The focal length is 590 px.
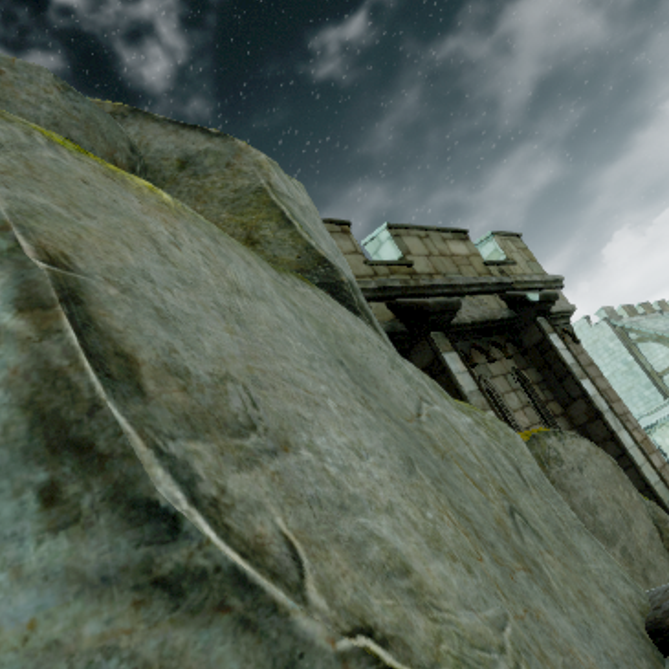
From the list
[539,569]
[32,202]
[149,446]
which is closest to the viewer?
[149,446]

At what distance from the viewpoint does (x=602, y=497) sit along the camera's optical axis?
225 inches

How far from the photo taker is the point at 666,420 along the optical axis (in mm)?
35886

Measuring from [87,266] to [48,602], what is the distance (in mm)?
695

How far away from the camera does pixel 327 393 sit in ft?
6.33

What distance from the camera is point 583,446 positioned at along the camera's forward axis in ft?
20.1

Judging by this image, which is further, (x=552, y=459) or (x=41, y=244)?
(x=552, y=459)

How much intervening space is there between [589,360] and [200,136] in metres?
9.41

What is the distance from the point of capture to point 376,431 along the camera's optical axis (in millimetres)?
2054

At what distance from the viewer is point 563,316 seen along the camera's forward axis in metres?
11.6

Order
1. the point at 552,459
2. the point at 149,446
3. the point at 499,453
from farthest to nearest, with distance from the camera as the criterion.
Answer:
the point at 552,459 > the point at 499,453 > the point at 149,446

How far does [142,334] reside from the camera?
1.31 metres

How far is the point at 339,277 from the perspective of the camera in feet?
11.2

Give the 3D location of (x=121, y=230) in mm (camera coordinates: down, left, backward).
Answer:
(-292, 587, -1618)

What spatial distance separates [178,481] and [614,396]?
37.8 ft

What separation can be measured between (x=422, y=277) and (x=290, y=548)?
27.4ft

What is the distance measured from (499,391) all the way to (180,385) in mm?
8269

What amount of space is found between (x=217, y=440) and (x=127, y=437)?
0.72 ft

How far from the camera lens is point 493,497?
2.67 metres

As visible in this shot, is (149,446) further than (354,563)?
No

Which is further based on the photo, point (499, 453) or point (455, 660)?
point (499, 453)

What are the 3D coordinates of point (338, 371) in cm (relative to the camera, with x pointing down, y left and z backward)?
(13, -2, -225)

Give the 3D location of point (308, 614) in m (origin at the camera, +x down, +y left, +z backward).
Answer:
(0.50, 0.04, -1.08)
